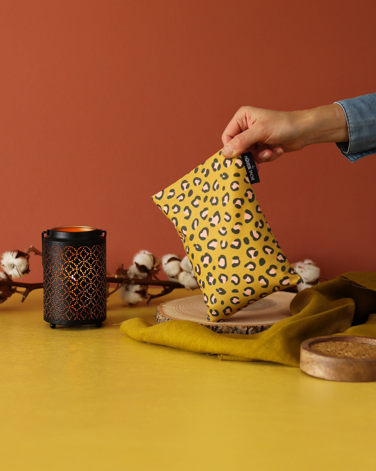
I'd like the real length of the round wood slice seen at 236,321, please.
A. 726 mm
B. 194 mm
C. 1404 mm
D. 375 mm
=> B
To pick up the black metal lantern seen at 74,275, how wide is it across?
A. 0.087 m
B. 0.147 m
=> A
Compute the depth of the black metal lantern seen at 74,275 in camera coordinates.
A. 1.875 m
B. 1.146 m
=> B
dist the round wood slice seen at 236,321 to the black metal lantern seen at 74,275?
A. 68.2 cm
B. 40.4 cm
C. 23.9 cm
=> C
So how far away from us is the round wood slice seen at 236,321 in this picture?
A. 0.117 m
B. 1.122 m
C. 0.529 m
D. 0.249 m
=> B
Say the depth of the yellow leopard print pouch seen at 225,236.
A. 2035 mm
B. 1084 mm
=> B
